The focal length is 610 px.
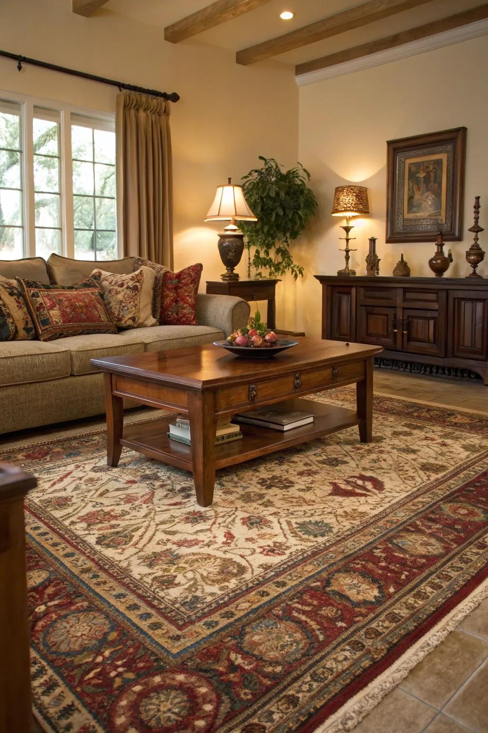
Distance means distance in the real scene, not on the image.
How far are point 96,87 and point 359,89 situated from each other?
2566mm

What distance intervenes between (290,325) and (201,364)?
428 centimetres

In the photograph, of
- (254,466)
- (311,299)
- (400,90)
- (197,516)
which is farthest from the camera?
(311,299)

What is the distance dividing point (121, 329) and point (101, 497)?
183 cm

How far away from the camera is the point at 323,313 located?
588cm

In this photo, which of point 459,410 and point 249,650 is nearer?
point 249,650

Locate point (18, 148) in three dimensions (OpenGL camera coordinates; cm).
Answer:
(-166, 161, -451)

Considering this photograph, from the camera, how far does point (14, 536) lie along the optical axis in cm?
100

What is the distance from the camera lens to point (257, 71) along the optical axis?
6.05 m

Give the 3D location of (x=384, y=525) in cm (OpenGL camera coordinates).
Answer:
(50, -57, -219)

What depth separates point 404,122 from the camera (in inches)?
220

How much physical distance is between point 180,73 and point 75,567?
4756mm

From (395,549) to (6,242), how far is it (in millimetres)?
3708

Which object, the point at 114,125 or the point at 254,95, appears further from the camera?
the point at 254,95

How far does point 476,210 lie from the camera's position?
493 cm

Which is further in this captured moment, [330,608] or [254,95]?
[254,95]

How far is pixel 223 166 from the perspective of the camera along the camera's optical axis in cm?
588

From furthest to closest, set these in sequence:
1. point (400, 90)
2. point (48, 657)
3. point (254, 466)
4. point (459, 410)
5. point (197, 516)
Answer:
point (400, 90) → point (459, 410) → point (254, 466) → point (197, 516) → point (48, 657)

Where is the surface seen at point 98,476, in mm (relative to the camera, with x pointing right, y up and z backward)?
(-638, -483, -2686)

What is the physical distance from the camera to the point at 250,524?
220cm

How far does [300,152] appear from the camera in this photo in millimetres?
6547

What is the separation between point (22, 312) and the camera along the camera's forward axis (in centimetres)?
355

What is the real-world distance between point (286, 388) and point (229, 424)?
302 millimetres
